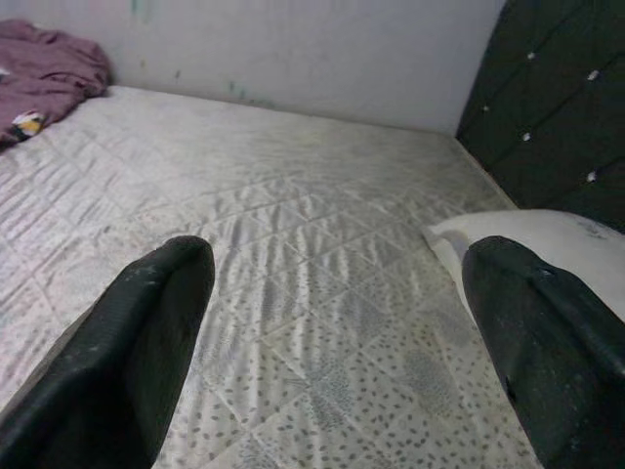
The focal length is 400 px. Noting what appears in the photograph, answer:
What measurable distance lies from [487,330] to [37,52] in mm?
1513

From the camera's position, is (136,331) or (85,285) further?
(85,285)

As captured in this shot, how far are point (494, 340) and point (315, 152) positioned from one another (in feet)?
3.57

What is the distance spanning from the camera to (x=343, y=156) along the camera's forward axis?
1158 mm

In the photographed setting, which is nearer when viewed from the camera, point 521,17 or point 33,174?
point 33,174

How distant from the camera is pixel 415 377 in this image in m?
0.55

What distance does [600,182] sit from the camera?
809mm

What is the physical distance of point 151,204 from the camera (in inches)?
31.07

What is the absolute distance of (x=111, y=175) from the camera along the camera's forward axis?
857mm

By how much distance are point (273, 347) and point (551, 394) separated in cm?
50.6

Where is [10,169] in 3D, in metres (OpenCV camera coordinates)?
(-0.629, -0.133, 0.816)

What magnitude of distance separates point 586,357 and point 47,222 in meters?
0.81

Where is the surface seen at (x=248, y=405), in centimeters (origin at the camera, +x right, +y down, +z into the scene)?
(-8.1, 20.3, 47.1)

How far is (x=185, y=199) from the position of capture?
822 millimetres

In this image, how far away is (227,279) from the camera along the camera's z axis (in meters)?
0.64

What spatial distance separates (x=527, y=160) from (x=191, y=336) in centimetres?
112.3

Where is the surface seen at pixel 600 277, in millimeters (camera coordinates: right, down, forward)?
(381, 59, 535)

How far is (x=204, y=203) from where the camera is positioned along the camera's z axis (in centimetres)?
82.1

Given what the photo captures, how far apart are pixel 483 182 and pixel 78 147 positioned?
3.540 ft

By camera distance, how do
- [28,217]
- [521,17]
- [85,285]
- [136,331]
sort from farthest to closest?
[521,17], [28,217], [85,285], [136,331]

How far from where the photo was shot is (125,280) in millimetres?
73

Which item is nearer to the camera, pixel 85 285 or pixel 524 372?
pixel 524 372

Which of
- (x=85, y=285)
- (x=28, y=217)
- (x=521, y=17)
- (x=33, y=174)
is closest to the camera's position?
(x=85, y=285)
